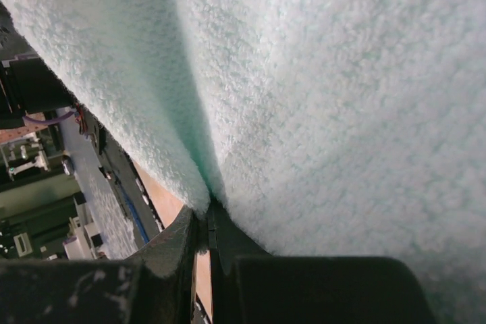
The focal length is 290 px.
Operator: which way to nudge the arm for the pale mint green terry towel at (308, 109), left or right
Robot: Right
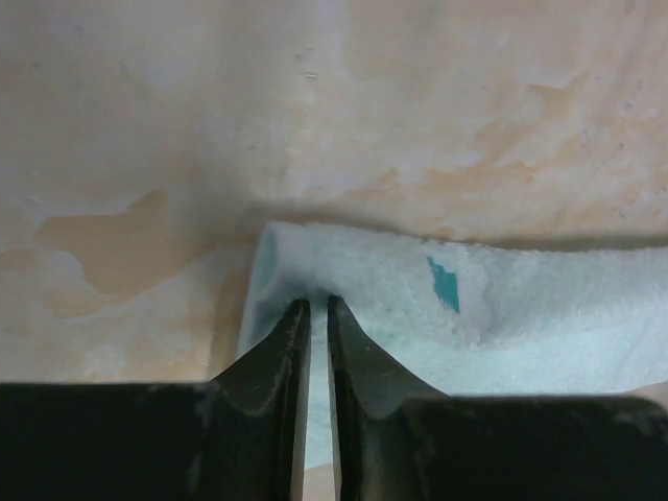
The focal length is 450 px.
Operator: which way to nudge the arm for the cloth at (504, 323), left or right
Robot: Right
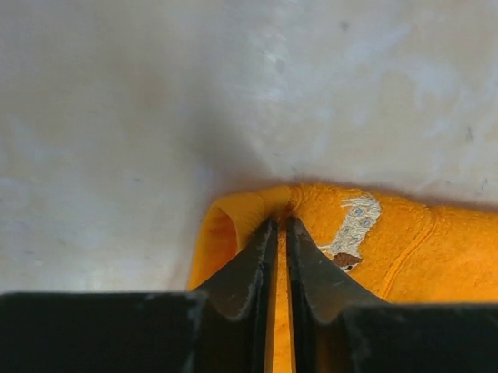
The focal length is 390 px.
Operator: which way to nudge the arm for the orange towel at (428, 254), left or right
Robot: Right
